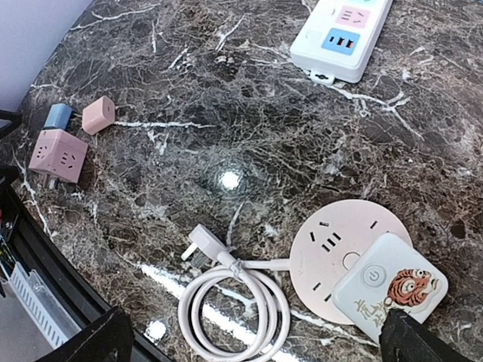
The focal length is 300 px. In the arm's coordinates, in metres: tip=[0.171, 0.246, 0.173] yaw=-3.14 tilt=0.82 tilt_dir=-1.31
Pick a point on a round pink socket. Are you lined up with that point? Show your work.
Round pink socket: pixel (334, 247)
Going straight down, the gripper lands at: (305, 301)
Gap right in the image ≈ 0.024 m
Gap up in the image ≈ 0.041 m
Image right, in the arm's axes = (cos(yaw), sin(yaw)) = (cos(-3.14), sin(-3.14)) = (-1.000, -0.002)
Image up, in the arm's axes = (-sin(yaw), cos(yaw)) = (0.002, -1.000)
Move = gap right × image right + gap up × image up = 0.024 × (-1.000, -0.002) + 0.041 × (0.002, -1.000) = (-0.024, -0.041) m
New position = tip + move = (0.171, 0.246) + (-0.024, -0.041) = (0.147, 0.205) m
Distance to move = √((-0.024)² + (-0.041)²) = 0.048 m
Lined up (within 0.02 m)? 0.048 ≥ 0.02, so no
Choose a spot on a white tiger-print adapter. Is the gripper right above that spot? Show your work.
White tiger-print adapter: pixel (391, 286)
Going straight down, the gripper lands at: (305, 301)
Gap right in the image ≈ 0.058 m
Gap up in the image ≈ 0.010 m
Image right, in the arm's axes = (cos(yaw), sin(yaw)) = (cos(-3.14), sin(-3.14)) = (-1.000, -0.002)
Image up, in the arm's axes = (-sin(yaw), cos(yaw)) = (0.002, -1.000)
Move = gap right × image right + gap up × image up = 0.058 × (-1.000, -0.002) + 0.010 × (0.002, -1.000) = (-0.058, -0.010) m
New position = tip + move = (0.171, 0.246) + (-0.058, -0.010) = (0.113, 0.236) m
Distance to move = √((-0.058)² + (-0.010)²) = 0.059 m
Lined up (within 0.02 m)? 0.059 ≥ 0.02, so no
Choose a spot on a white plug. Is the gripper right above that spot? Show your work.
White plug: pixel (200, 246)
Going straight down, the gripper lands at: (305, 301)
Gap right in the image ≈ -0.089 m
Gap up in the image ≈ 0.046 m
Image right, in the arm's axes = (cos(yaw), sin(yaw)) = (cos(-3.14), sin(-3.14)) = (-1.000, -0.002)
Image up, in the arm's axes = (-sin(yaw), cos(yaw)) = (0.002, -1.000)
Move = gap right × image right + gap up × image up = -0.089 × (-1.000, -0.002) + 0.046 × (0.002, -1.000) = (0.089, -0.046) m
New position = tip + move = (0.171, 0.246) + (0.089, -0.046) = (0.260, 0.200) m
Distance to move = √(0.089² + (-0.046)²) = 0.100 m
Lined up (within 0.02 m)? 0.100 ≥ 0.02, so no
